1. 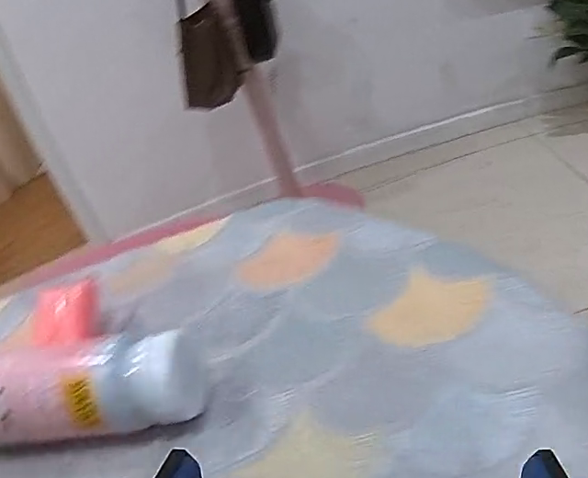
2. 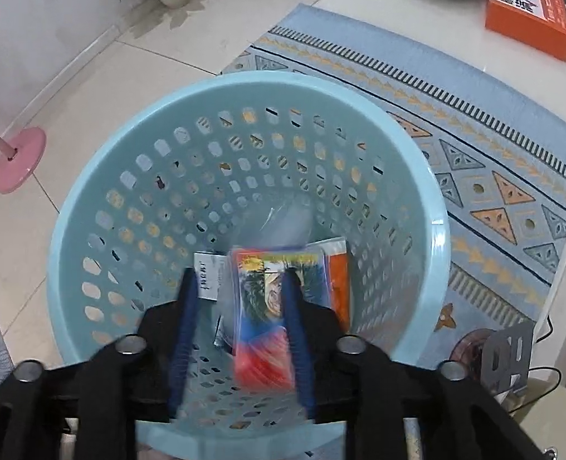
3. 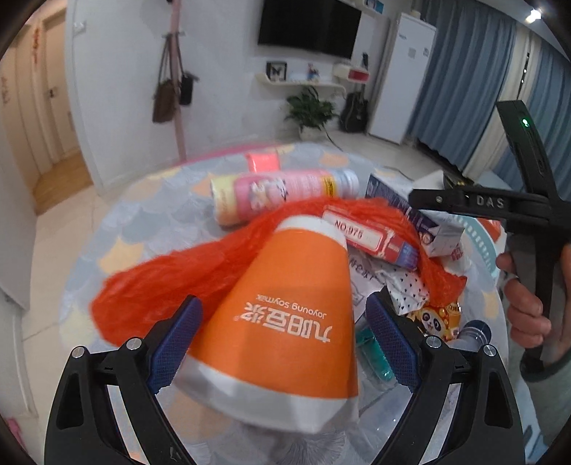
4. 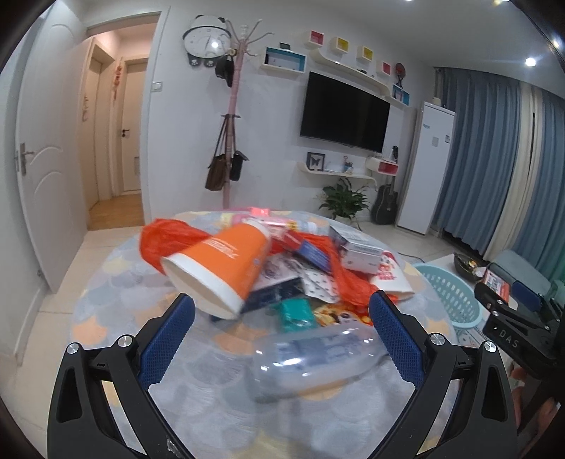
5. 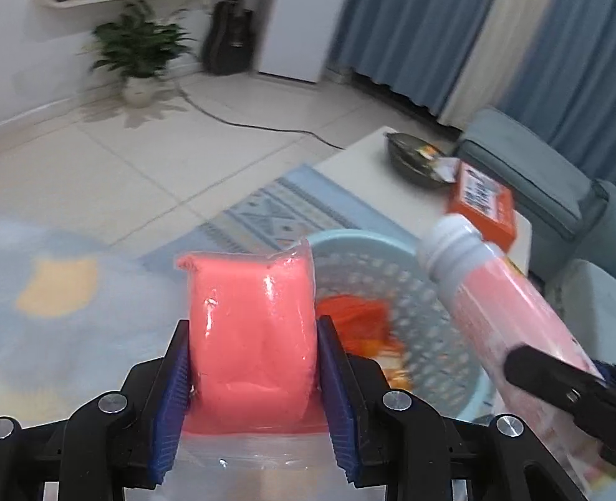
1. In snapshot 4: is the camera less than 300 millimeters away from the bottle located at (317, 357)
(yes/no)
yes
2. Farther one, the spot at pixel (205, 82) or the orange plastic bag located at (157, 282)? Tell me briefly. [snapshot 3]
The spot at pixel (205, 82) is deeper.
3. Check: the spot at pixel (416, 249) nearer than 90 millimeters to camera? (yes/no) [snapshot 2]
no
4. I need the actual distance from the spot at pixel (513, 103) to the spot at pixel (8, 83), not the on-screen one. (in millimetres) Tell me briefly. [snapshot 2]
About 1935 millimeters apart.
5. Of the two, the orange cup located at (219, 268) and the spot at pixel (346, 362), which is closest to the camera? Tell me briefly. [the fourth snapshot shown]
The spot at pixel (346, 362), it seems.
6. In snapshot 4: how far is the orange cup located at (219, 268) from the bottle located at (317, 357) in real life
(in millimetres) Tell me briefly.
About 122 millimeters apart.
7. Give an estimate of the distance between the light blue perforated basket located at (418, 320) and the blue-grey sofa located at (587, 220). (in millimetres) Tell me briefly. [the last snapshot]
Straight line: 1499 millimeters.
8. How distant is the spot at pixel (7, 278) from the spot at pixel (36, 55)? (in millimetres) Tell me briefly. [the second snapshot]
About 1092 millimeters, straight-line.
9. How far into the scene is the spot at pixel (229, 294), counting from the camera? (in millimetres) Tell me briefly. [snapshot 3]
122 millimeters, roughly.
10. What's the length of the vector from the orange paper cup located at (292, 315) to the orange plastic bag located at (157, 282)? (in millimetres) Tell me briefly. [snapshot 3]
approx 75 millimeters
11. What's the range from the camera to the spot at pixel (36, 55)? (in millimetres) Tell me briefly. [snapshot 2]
About 1203 millimeters.
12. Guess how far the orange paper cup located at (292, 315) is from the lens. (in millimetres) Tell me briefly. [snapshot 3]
The camera is 103 millimeters from the orange paper cup located at (292, 315).
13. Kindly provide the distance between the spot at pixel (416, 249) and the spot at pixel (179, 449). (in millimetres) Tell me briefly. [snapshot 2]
It comes to 170 millimeters.
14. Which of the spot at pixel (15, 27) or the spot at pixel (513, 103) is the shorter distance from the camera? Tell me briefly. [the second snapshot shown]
The spot at pixel (513, 103) is the nearer one.
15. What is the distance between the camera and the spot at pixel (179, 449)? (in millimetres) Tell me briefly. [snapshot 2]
It's about 149 millimeters away.
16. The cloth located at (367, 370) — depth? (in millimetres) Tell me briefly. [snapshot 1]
Approximately 243 millimeters.
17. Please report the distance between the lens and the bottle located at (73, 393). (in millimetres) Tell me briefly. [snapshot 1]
About 237 millimeters from the camera.
